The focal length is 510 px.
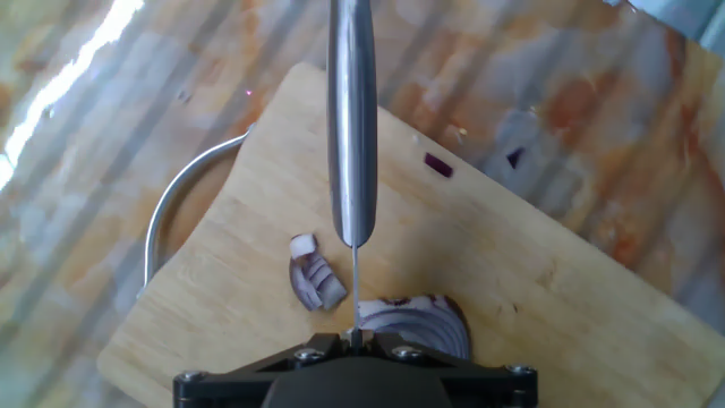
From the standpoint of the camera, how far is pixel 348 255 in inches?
12.49

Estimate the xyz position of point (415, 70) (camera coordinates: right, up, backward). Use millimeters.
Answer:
(33, 85, -338)

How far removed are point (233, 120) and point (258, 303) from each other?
0.118 metres

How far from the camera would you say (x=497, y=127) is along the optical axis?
0.340 m

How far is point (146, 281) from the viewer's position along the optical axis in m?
0.323

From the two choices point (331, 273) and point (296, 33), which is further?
point (296, 33)

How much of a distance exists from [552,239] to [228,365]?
215mm

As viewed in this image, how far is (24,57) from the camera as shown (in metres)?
0.326

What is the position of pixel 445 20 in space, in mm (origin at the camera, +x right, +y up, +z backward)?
(53, 118, -339)

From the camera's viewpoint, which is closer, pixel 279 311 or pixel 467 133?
pixel 279 311

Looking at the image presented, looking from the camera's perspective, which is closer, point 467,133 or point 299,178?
point 299,178

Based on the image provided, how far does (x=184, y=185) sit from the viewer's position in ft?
1.080

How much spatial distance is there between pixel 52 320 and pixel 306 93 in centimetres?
21.5

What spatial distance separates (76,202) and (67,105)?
6.2cm

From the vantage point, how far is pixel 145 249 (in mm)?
326

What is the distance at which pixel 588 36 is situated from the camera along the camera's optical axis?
0.343 m

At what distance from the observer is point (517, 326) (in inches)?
12.63

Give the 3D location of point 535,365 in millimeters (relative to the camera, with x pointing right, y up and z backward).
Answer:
(106, -104, -321)

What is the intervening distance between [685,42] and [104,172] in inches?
15.45

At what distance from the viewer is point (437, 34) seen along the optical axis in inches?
13.34
